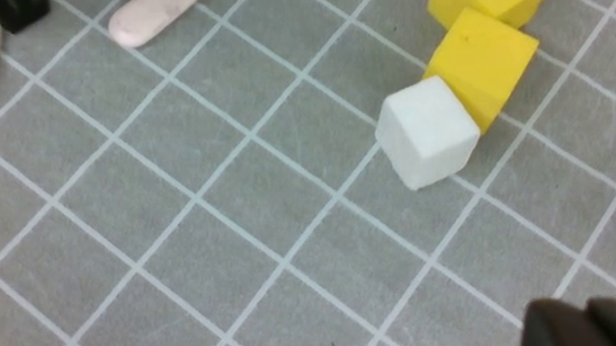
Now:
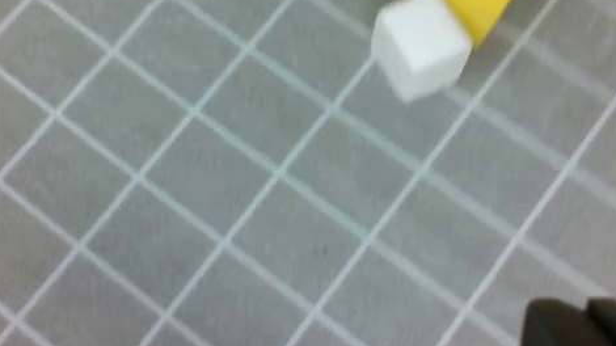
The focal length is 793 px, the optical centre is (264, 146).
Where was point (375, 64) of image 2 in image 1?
[380, 152]
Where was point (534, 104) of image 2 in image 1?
[542, 193]
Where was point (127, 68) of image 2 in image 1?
[128, 155]
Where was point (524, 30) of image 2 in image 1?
[527, 120]
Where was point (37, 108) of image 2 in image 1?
[33, 195]
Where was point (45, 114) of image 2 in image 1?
[41, 202]
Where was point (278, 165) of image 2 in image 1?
[283, 255]
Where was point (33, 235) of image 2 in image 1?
[23, 330]
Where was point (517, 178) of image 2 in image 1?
[529, 270]
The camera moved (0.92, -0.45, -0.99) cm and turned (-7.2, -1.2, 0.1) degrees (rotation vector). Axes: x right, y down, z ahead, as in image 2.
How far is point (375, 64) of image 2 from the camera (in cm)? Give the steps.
In image 1: (380, 152)
Lens distortion: small
With the camera's turn undone = (380, 152) rotated by (7.2, 1.2, -0.1) degrees = (398, 52)
Shift in x = 398 - 375 = 23 px
Pixels from centre = 398 - 264 = 134 px
Depth = (focal length * move right - pixels from centre * move ahead) / shift = (793 * 0.92 - 134 * (-0.99)) / 23 = (729.56 - (-132.66)) / 23 = 862.22 / 23 = 37.5 cm
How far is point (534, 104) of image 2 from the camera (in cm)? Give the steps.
In image 1: (542, 193)
Lens distortion: small
With the camera's turn undone = (542, 193) rotated by (7.2, 1.2, -0.1) degrees = (561, 93)
Shift in x = 561 - 534 = 27 px
Pixels from centre = 561 - 264 = 297 px
Depth = (focal length * move right - pixels from centre * move ahead) / shift = (793 * 0.92 - 297 * (-0.99)) / 27 = (729.56 - (-294.03)) / 27 = 1023.59 / 27 = 37.9 cm
